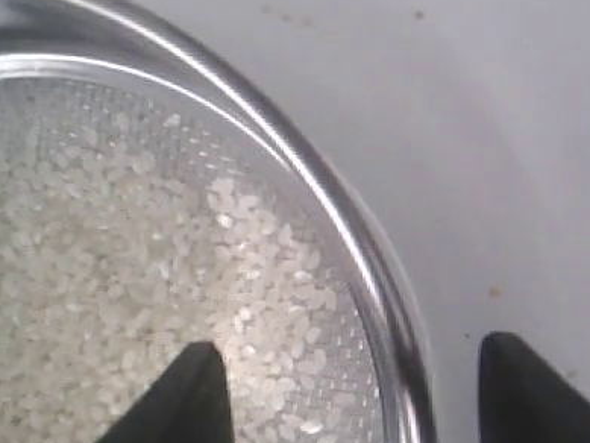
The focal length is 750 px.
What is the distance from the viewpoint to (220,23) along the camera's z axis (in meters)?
0.188

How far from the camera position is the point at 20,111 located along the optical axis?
192 mm

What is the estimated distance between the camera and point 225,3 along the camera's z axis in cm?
18.8

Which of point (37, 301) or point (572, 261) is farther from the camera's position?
point (37, 301)

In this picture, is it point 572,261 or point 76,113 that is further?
point 76,113

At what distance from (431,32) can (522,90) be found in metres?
0.025

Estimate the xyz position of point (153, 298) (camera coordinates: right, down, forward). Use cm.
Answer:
(-3.4, 1.8, 18.3)

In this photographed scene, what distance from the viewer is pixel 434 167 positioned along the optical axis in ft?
0.576

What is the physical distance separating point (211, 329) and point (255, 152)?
0.143 ft

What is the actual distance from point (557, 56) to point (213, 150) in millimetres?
83

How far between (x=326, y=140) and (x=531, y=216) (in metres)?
0.052

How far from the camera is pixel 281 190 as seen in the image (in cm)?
17.5

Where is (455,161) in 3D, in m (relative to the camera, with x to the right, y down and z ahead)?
(0.038, -0.014, 0.174)

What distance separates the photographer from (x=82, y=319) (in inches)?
7.32

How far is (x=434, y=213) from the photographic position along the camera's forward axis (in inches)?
6.90

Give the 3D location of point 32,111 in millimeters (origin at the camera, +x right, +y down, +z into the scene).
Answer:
(-65, -27, 191)

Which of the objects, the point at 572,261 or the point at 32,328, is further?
the point at 32,328

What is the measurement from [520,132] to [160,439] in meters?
0.116

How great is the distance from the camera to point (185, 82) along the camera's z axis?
17.9 centimetres

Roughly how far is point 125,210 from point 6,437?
6.3cm

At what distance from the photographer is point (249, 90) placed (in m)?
0.139
